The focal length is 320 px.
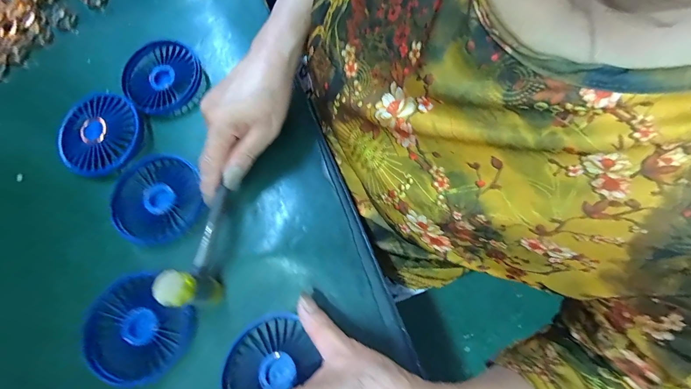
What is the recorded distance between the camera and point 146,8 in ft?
1.351

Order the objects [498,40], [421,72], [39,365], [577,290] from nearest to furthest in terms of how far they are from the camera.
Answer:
1. [498,40]
2. [421,72]
3. [577,290]
4. [39,365]

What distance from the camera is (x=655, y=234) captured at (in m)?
0.150

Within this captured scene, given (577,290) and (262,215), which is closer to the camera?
(577,290)

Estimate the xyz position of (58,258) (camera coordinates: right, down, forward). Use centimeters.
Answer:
(-26.9, 6.0, 29.6)

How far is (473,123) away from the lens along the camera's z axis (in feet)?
0.599

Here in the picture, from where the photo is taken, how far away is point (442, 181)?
0.221 meters

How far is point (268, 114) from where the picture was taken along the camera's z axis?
27.1 cm

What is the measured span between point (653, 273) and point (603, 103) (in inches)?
4.06

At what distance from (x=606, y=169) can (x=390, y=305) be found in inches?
7.64

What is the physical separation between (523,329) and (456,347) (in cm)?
20.1

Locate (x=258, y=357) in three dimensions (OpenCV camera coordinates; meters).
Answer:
(-0.072, 0.135, 0.263)

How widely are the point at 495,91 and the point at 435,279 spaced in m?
0.336

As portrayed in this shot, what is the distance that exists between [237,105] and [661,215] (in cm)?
27.4

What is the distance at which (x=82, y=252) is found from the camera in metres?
0.301

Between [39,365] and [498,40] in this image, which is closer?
[498,40]

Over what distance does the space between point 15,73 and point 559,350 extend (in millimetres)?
611

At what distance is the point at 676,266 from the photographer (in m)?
0.161

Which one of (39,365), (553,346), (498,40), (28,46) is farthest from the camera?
(28,46)

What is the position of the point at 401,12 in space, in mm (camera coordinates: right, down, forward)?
(35, -112, 195)

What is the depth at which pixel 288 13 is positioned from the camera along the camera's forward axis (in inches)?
11.29

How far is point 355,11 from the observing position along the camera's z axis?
8.47 inches
